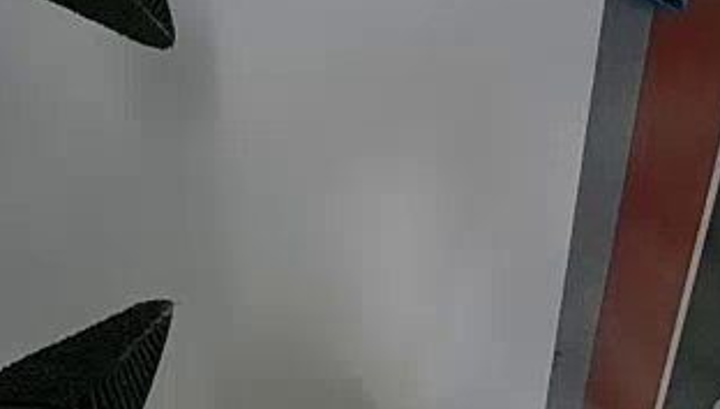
The depth of pixel column 619, row 403 is 2.67 meters.
From the viewpoint of this photo, pixel column 266, row 68 is 0.29 meters away.
The segment joining pixel column 608, row 98 and pixel column 266, row 68 has a length of 1.81 meters.
Straight-line distance, pixel column 686, row 109 to pixel column 575, row 218: 0.81 meters.
Between pixel column 686, row 109 and pixel column 624, row 28, the one more in the foreground is pixel column 624, row 28.
The difference in camera distance, pixel column 608, row 98 minus pixel column 42, row 232, is 1.50 meters.
Pixel column 619, row 403 and pixel column 624, row 28 are 1.98 meters apart.
